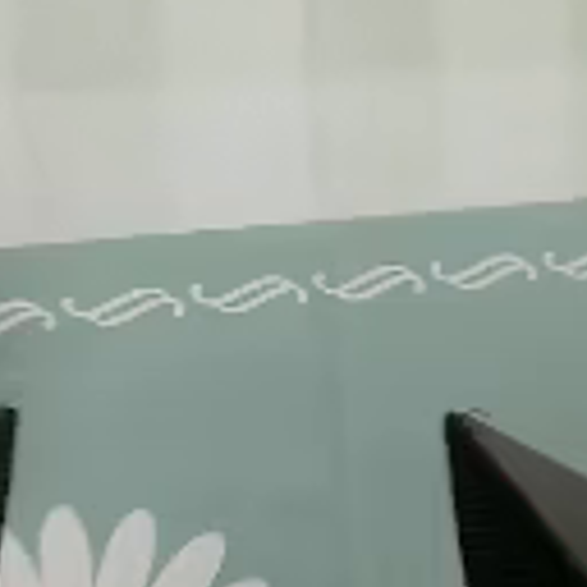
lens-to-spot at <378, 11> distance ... 296 mm
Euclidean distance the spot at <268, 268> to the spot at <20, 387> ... 73 mm
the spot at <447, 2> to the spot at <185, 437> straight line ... 138 mm
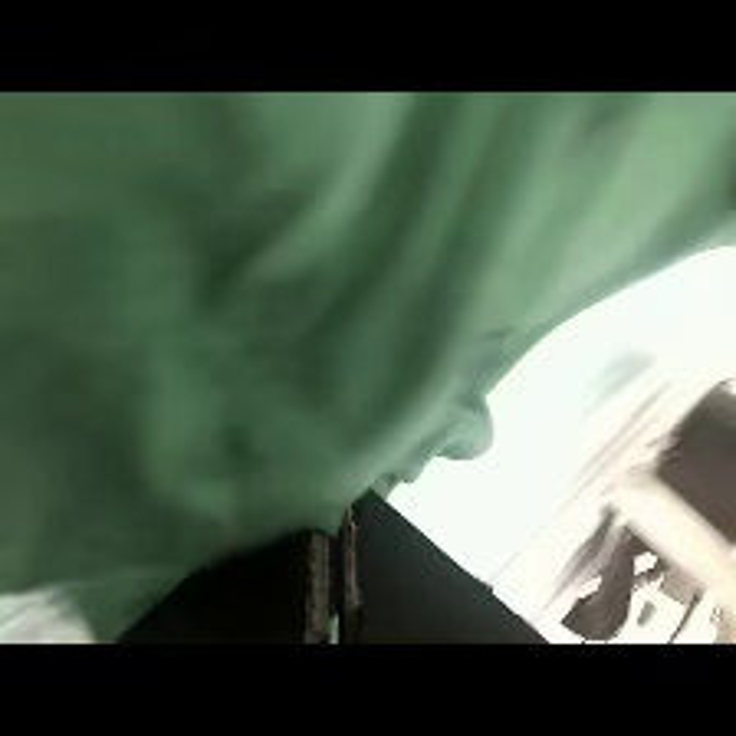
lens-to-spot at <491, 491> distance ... 370 mm
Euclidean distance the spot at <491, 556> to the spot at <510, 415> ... 105 mm
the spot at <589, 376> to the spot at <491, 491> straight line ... 83 mm
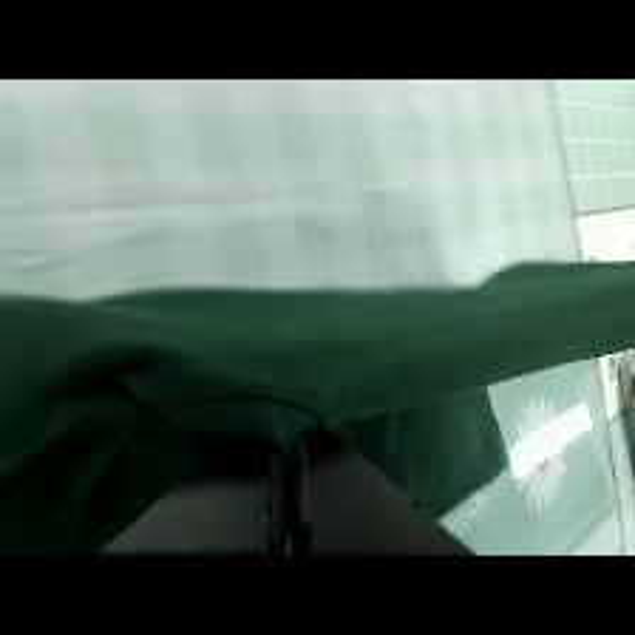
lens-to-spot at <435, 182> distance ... 637 mm
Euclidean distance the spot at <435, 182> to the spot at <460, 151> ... 59 mm
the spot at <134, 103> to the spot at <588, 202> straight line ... 627 mm
